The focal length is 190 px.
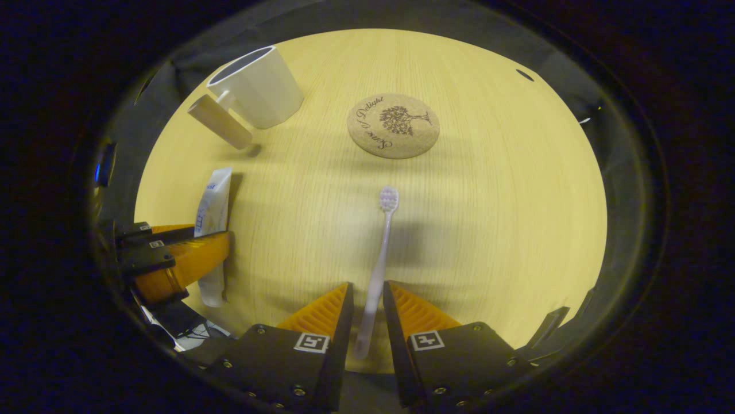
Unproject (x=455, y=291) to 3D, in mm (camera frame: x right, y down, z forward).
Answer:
(81, 82, 142)

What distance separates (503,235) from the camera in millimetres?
144

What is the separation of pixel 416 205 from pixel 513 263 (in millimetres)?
126

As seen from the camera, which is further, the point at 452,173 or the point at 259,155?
the point at 259,155

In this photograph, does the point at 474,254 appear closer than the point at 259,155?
Yes

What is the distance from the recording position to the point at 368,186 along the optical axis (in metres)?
0.16

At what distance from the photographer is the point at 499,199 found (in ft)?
0.49

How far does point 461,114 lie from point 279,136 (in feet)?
0.71

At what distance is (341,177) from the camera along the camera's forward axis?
0.17 meters

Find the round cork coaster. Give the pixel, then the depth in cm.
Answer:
[393, 126], 16.6 cm

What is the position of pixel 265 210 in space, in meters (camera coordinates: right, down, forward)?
(-0.105, -0.003, 0.171)

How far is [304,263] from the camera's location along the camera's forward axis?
0.16 metres

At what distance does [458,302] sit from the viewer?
0.458 feet

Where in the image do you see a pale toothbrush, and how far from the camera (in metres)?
(376, 284), 0.145 metres

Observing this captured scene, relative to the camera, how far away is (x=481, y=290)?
0.455ft

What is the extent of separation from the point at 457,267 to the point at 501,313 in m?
0.09

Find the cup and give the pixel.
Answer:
[258,86]

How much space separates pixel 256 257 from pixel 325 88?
25.1cm

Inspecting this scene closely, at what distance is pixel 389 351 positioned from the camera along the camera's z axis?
135 mm

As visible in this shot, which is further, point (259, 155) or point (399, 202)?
point (259, 155)
